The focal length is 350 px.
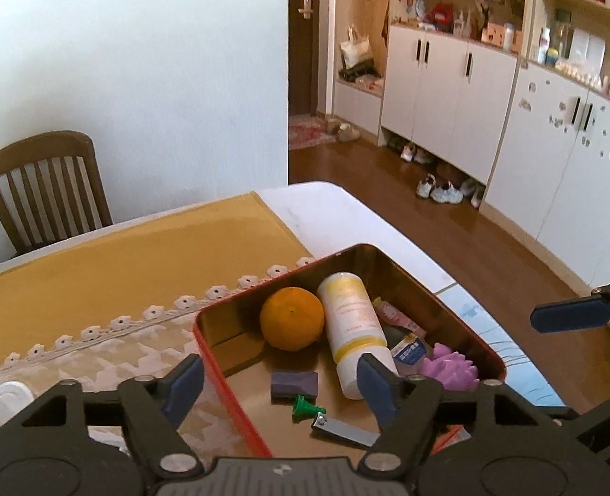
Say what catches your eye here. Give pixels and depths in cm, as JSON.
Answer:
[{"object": "purple spiky toy", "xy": [450, 374], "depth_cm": 22.6}, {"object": "dark purple block", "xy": [294, 384], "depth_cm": 25.1}, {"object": "green peg", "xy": [302, 407], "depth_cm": 24.3}, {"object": "yellow runner", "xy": [99, 284], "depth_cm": 35.2}, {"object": "red tin box", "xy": [234, 409], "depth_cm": 21.1}, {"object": "nail clipper", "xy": [343, 430], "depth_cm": 23.0}]

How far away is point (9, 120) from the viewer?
2.289 feet

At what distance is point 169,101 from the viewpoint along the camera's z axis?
971 mm

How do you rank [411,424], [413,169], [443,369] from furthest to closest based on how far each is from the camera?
1. [413,169]
2. [443,369]
3. [411,424]

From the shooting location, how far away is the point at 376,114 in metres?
2.487

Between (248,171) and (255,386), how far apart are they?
1.097 m

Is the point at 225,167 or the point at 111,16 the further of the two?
the point at 225,167

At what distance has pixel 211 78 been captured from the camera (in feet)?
3.277

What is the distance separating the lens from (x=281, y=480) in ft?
0.159

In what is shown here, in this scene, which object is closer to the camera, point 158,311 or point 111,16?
point 158,311

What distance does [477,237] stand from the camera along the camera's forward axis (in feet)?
5.686

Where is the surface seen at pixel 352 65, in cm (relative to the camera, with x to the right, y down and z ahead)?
(41.5, -152.9, 261.2)

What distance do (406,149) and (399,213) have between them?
2.443 ft

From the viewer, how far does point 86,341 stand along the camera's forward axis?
11.35 inches

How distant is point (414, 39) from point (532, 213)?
1272 millimetres

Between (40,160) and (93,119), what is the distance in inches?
8.11

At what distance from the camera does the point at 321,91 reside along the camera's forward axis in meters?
2.832

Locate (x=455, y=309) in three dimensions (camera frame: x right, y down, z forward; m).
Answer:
(0.166, 0.064, 0.354)
